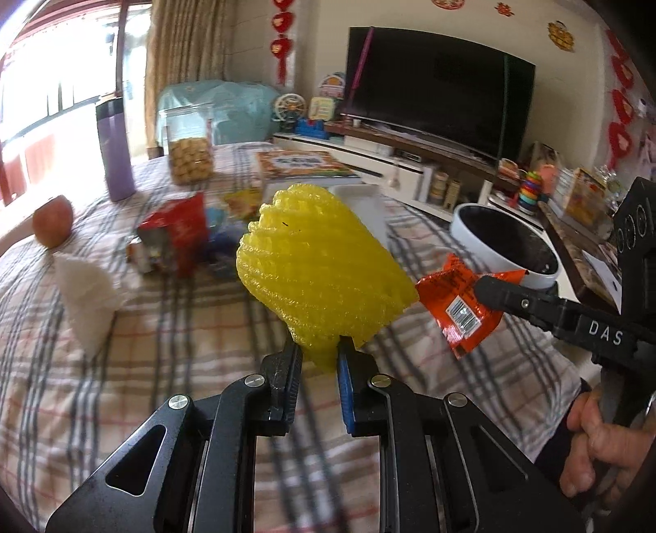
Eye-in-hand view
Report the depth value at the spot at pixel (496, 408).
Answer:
13.6 centimeters
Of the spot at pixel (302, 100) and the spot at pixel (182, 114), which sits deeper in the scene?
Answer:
The spot at pixel (302, 100)
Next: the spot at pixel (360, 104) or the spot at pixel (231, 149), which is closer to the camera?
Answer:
The spot at pixel (231, 149)
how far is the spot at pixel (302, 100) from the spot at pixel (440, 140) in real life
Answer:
108.2 centimeters
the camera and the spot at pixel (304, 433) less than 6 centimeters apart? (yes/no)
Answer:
No
